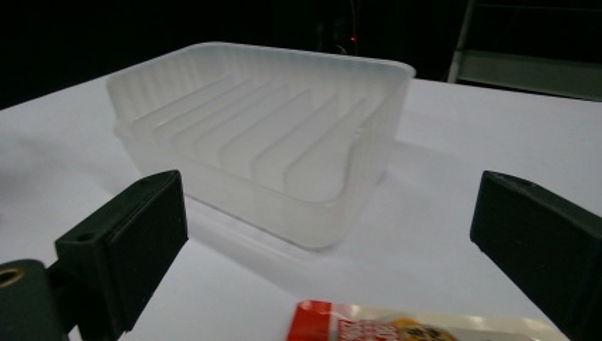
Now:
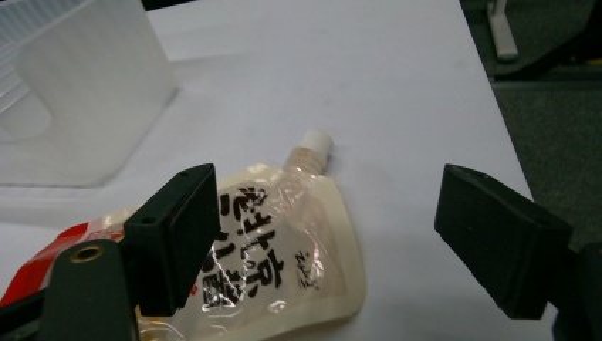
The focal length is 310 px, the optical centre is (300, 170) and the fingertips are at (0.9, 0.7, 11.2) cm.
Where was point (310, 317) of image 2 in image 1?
out of view
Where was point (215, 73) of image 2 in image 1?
[425, 168]
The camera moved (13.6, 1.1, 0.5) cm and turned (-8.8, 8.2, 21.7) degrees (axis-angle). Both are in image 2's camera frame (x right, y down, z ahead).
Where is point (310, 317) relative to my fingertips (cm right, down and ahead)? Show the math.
Same point in image 1: out of view, so can't triangulate
Depth by eye ≈ 12.1 cm
Right of the camera = (x - centre x) * depth / focal length = (310 - 300) * 12.1 / 310 = 0.4 cm
Down from the camera = (y - centre y) * depth / focal length = (317 - 170) * 12.1 / 310 = 5.7 cm
From the fingertips = (right, down, depth) - fingertips = (0.4, 5.7, 12.1) - (0.9, 0.7, 11.2) = (-0.5, 5.0, 0.9) cm
Between the fingers? no
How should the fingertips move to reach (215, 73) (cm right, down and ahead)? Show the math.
Same point in image 1: (425, 168)
Lens distortion: small
Corrected for the turn = (425, 168) rotated by (8.8, -8.2, -21.7) degrees = (361, 85)
Shift in x = 361 - 215 = 146 px
Pixels from centre = 361 - 300 = 61 px
Depth = (focal length * move right - pixels from centre * move ahead) / shift = (310 * 13.6 - 61 * 0.5) / 146 = (4216 - 30.5) / 146 = 4185.5 / 146 = 28.7 cm
Right of the camera = (x - centre x) * depth / focal length = (215 - 300) * 28.7 / 310 = -7.9 cm
Down from the camera = (y - centre y) * depth / focal length = (73 - 170) * 28.7 / 310 = -9.0 cm
From the fingertips = (right, down, depth) - fingertips = (-7.9, -9.0, 28.7) - (0.9, 0.7, 11.2) = (-8.8, -9.7, 17.5) cm
Between the fingers? no
